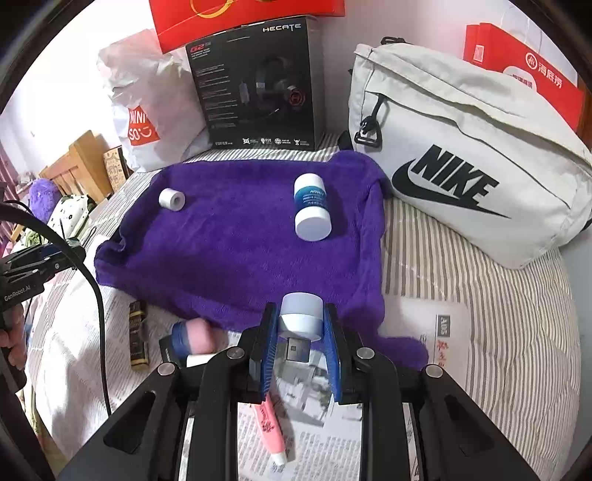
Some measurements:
Comparing how far the small white jar near 300,319 and the pink marker near 272,426 are from the camera, the farther is the pink marker.
Straight-line distance, the small white jar near 300,319 to the pink marker near 272,426: 9.9 cm.
The spot at pixel 425,249 sits 22.5 cm from the camera.
distance from the spot at pixel 434,131 to the spot at pixel 411,264 is roughly 14.2 cm
Looking at the spot at pixel 222,429 and the spot at pixel 434,131, the camera sits closer to the spot at pixel 222,429.
The spot at pixel 337,222 lies at roughly 25.0 cm from the camera.
